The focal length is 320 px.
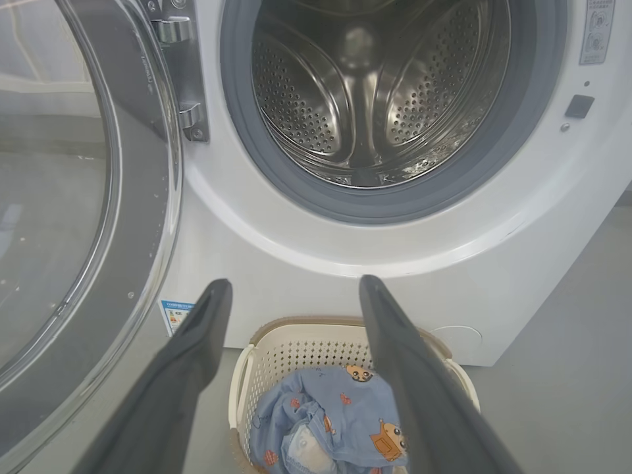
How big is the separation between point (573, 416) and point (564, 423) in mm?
25

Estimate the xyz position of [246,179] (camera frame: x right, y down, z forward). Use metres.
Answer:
(-0.081, -0.066, 0.372)

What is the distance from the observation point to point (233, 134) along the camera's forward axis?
13.26 inches

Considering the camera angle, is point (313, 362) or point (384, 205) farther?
point (313, 362)

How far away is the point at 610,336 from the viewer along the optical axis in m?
0.68

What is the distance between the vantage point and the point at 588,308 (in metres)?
0.74

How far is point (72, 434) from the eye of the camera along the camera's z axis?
0.44 meters

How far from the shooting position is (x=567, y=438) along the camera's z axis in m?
0.51

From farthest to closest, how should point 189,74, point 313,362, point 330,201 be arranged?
1. point 313,362
2. point 330,201
3. point 189,74

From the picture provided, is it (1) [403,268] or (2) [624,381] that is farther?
(2) [624,381]

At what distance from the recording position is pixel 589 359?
631 millimetres

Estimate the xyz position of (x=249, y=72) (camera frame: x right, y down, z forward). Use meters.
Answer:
(-0.063, -0.156, 0.302)

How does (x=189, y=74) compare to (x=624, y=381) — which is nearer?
(x=189, y=74)

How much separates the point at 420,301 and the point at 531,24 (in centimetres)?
34.5

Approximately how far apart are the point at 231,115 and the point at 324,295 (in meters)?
0.27

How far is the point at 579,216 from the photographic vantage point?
38.4cm

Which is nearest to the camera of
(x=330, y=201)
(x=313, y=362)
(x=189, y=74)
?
(x=189, y=74)

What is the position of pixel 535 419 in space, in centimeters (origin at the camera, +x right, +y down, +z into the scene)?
(35.1, 29.3, 53.1)

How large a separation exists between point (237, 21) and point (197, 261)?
0.29 metres

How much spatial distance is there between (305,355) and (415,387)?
47.6 centimetres

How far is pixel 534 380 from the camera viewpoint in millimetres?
586

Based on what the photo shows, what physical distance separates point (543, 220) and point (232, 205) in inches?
14.50

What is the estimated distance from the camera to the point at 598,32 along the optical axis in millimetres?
279
